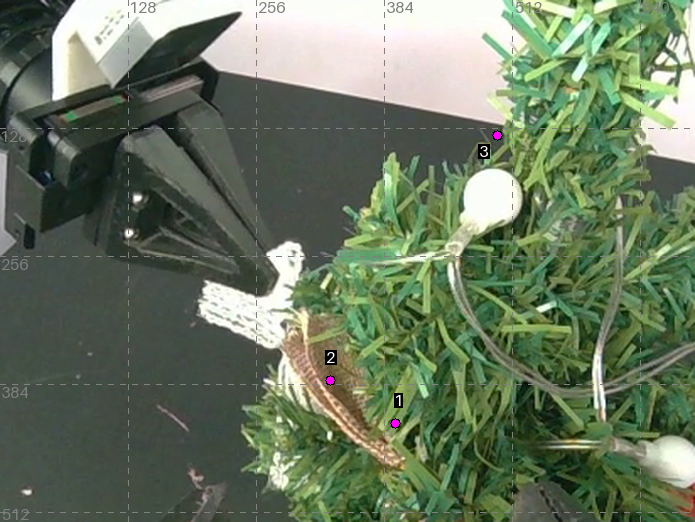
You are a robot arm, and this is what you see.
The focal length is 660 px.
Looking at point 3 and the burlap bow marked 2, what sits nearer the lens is the burlap bow marked 2.
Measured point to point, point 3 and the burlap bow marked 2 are 63 centimetres apart.
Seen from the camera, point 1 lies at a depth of 17 centimetres.
